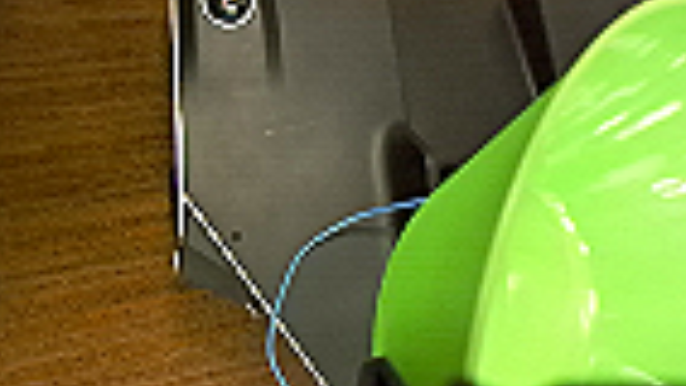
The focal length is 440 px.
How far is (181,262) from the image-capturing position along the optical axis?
0.400 metres

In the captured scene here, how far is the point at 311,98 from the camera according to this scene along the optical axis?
43.2 centimetres

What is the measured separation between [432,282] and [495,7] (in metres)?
0.524

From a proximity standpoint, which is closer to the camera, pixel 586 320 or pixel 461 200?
pixel 461 200

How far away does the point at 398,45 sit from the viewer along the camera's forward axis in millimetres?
507

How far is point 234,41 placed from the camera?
423mm

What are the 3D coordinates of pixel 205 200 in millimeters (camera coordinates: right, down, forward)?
(-124, 6, 387)

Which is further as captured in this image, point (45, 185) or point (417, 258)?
point (45, 185)

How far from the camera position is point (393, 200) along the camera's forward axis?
16.88 inches

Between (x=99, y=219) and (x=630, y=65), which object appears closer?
(x=630, y=65)

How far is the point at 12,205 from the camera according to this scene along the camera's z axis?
1.968 feet

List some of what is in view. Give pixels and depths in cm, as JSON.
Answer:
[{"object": "lime green bowl", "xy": [591, 238], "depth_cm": 18.3}]

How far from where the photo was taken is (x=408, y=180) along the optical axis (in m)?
0.432

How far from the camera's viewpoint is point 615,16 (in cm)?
55.0

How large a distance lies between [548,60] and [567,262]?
16.08 inches

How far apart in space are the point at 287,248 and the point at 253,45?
203 millimetres

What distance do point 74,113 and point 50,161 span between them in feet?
0.379

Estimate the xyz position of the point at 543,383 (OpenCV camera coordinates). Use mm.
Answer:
(75, 72, 170)
